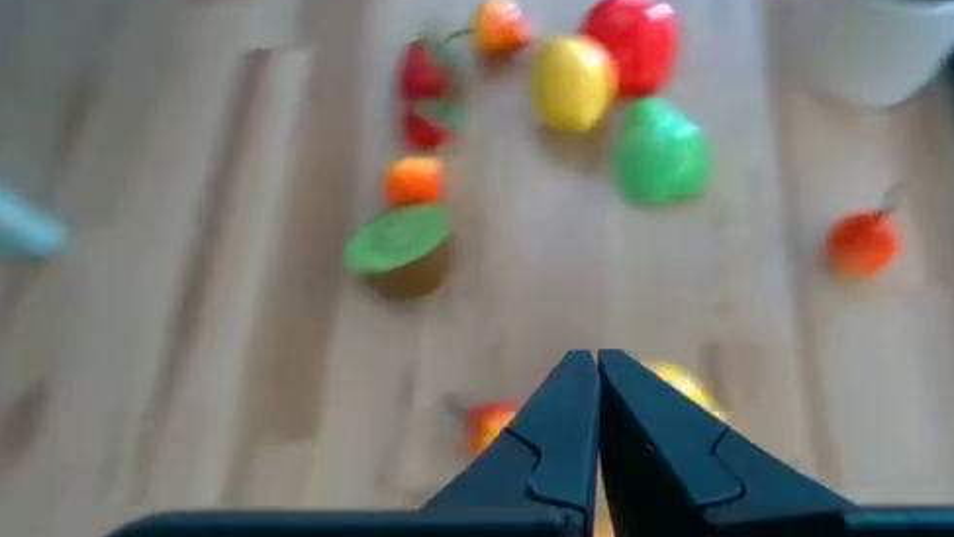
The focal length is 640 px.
Picture a shutter sliding up over the image from the bottom. Which gets covered first: the green pear or the yellow lemon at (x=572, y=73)? the green pear
Reading the photo row by row from the bottom, which of the yellow lemon or the orange fruit at (x=416, y=173) would you reach first? the orange fruit
If you cut the photo in half but wanted to keep the small white plant pot at (x=880, y=34), which half would you keep, right or left? right
To crop away whatever lies beyond the green pear, on the side opposite the orange fruit at (x=416, y=173), which edge of the image would you trim, left or right? right
Suppose you stand behind the camera facing the same way. Which shoulder, right or left, is the green pear closer to? right
